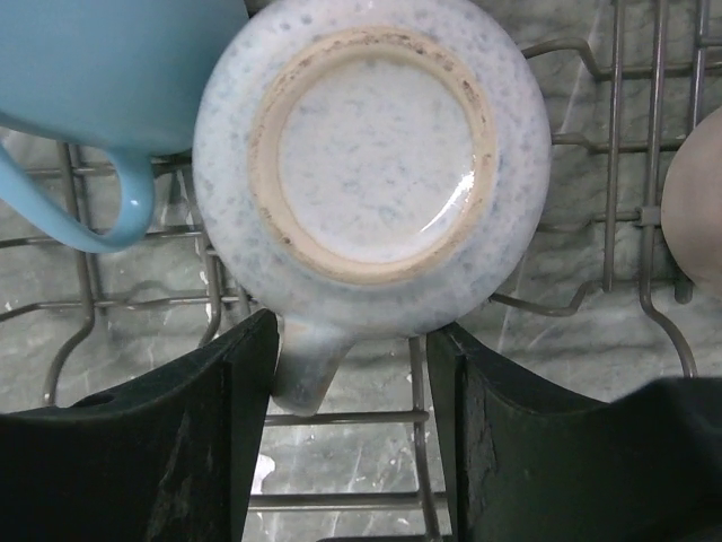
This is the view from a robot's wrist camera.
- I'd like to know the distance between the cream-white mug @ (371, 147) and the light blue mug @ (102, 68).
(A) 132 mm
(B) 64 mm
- B
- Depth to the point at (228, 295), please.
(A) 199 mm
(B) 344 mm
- A
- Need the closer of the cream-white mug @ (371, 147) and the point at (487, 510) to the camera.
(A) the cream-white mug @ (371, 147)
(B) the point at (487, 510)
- B
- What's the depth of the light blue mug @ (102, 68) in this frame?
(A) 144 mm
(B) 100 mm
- B
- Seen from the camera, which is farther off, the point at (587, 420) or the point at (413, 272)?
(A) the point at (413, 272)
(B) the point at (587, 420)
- A
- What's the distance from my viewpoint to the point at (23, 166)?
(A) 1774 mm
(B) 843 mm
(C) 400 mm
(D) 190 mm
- D
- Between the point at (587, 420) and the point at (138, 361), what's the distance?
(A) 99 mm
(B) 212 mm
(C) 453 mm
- B
